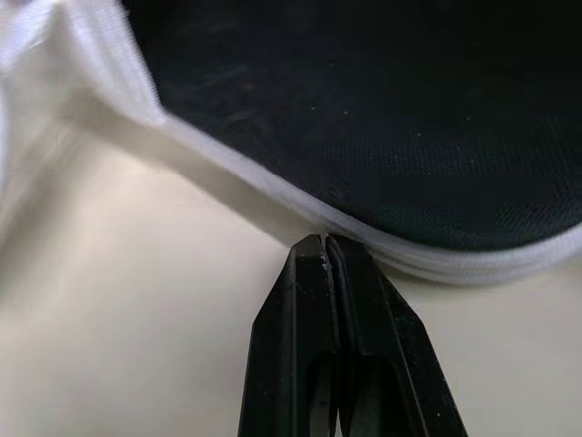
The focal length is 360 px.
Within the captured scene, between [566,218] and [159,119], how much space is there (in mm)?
111

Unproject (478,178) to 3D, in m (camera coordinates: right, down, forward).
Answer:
(0.042, -0.009, 0.079)

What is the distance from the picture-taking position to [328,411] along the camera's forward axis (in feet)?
0.202

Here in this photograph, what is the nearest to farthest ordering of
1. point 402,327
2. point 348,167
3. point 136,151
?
point 402,327 < point 348,167 < point 136,151

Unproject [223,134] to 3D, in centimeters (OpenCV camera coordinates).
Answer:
(-1.9, -2.4, 10.4)

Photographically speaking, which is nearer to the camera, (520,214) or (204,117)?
(520,214)

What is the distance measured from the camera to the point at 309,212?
0.092 m

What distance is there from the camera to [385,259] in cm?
8.0

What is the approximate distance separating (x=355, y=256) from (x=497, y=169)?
0.123 ft

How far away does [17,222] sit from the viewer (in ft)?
0.459

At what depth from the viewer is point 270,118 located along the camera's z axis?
0.099 m

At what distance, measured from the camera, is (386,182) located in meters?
0.085

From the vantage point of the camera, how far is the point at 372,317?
2.46 inches

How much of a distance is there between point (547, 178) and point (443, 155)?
0.070ft

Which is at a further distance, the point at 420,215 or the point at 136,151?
the point at 136,151

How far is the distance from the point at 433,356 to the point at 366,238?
0.028 meters

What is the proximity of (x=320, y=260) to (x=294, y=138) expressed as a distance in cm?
3.7

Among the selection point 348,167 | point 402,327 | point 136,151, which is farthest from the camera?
point 136,151

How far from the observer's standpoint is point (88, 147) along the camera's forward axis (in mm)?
133

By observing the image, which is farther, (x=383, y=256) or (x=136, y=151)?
(x=136, y=151)

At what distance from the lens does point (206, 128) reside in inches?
4.18

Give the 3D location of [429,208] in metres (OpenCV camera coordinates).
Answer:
(0.031, -0.002, 0.079)
